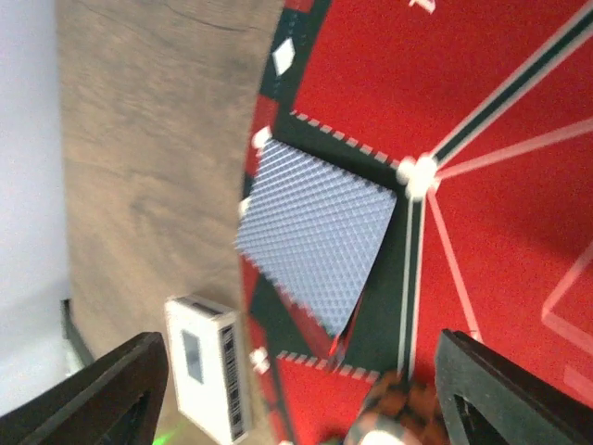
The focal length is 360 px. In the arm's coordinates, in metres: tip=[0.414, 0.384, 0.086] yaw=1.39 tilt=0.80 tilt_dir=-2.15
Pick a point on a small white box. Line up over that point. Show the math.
Small white box: pixel (205, 328)
Where the gripper would land: (417, 290)
Offset right in the image ≈ -0.132 m
Offset up in the image ≈ -0.055 m
Image right, in the arm's axes = (cos(yaw), sin(yaw)) = (cos(1.39), sin(1.39)) = (0.180, 0.984)
Image up, in the arm's axes = (-sin(yaw), cos(yaw)) = (-0.984, 0.180)
Move = offset right · image right + offset up · image up = -0.132 · (0.180, 0.984) + (-0.055) · (-0.984, 0.180) = (0.030, -0.140) m
Target = tip + move = (0.414, 0.384) + (0.030, -0.140) = (0.444, 0.244) m
Length of the move = √(0.030² + (-0.140)²) = 0.143 m
Lined up already (within 0.02 m)? 0.143 ≥ 0.02, so no
